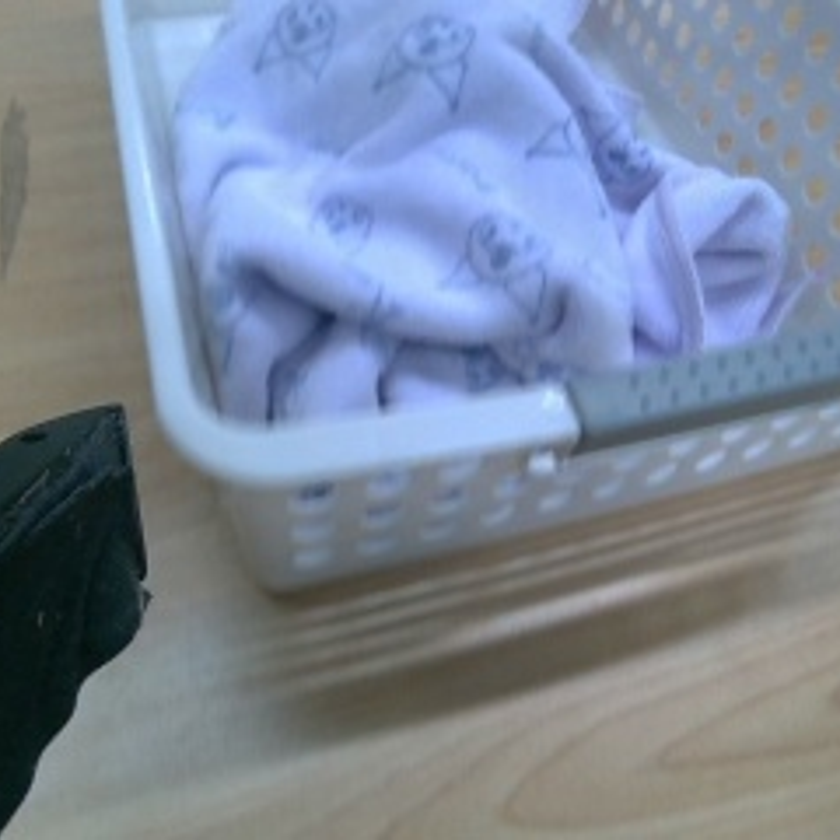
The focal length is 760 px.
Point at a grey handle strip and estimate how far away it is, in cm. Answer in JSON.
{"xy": [754, 376], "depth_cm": 13.2}
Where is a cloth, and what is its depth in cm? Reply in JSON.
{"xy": [467, 211], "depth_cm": 18.5}
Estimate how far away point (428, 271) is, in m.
0.180
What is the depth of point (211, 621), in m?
0.182
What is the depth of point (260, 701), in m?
0.173
